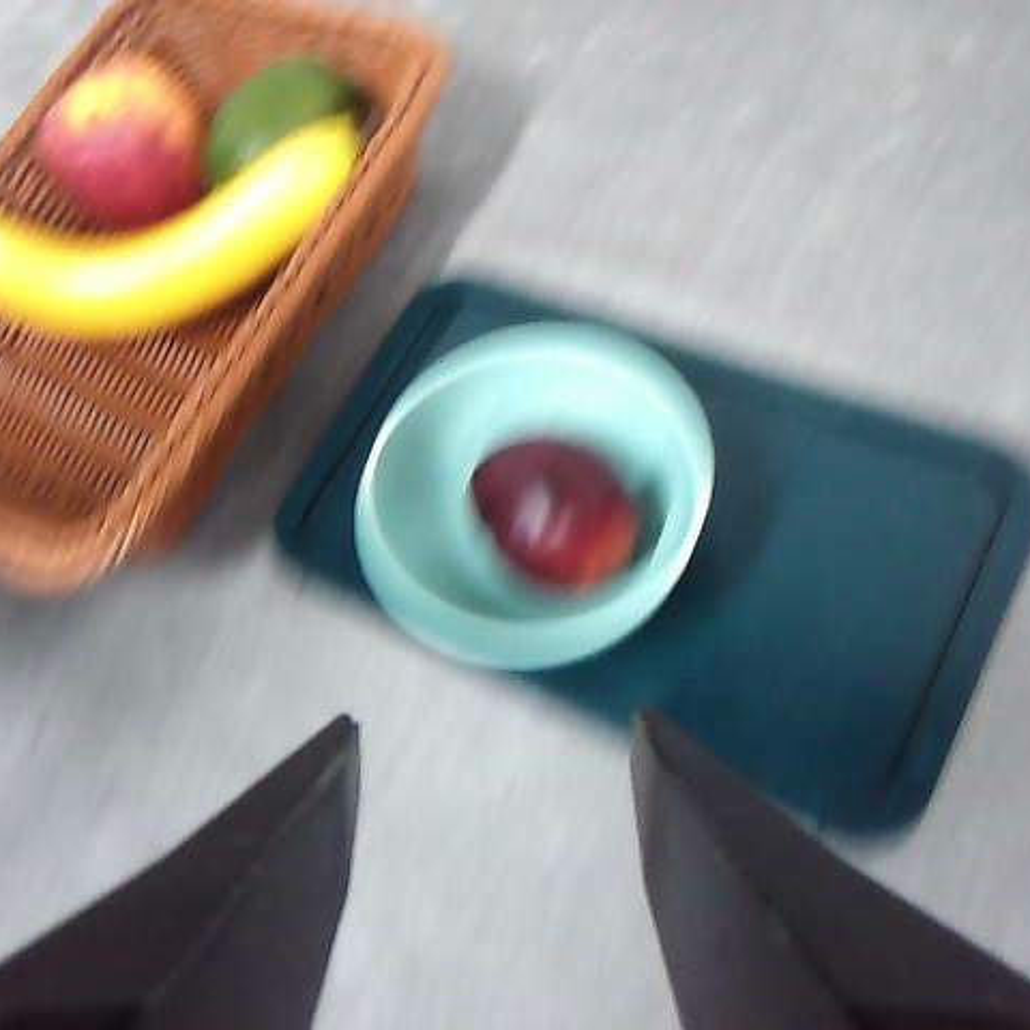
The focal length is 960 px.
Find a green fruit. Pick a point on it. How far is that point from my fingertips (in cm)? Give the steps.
Where the fingertips would meet: at (498, 744), depth ≈ 12.3 cm
Green fruit: at (277, 110), depth ≈ 41.8 cm
Ahead = object depth − fingertip depth = 41.8 − 12.3 = 29.5 cm
Right of the fingertips ≈ -9.3 cm
Down from the fingertips ≈ -20.2 cm
Total distance = √(ahead² + right² + down²) = √(29.5² + (-9.3)² + (-20.2)²) = 36.9 cm
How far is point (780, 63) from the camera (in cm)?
45.5
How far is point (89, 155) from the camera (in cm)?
42.5
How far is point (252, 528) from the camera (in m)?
0.414
